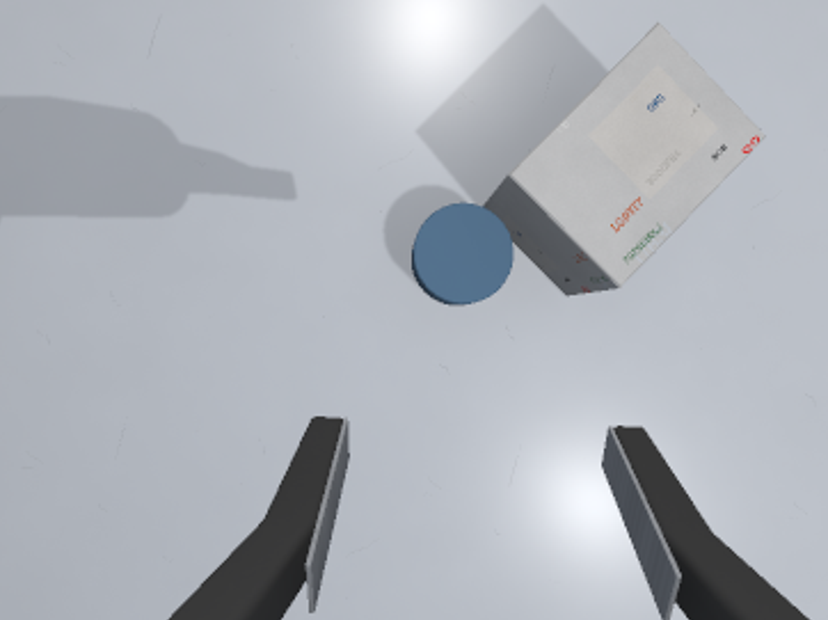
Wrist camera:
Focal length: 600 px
What's the left/right, up/down, in/out move that gets the jaws onto the box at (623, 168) (inches)? Positive means right and down and forward.
2.6, -1.2, 5.6
How much must you move, and which ways, to put your fingers on the point at (568, 159) (inches)? Count right and down and forward as positive.
1.7, -1.4, 5.6
In this wrist-cam shot, is the point at (412, 323) right of the fingers?
nope
How far must the end effector move forward until its tips are level with the point at (412, 323) (inches)?
7.1
How much more forward travel do the fingers need to be level with the cylinder (inches)?
6.6
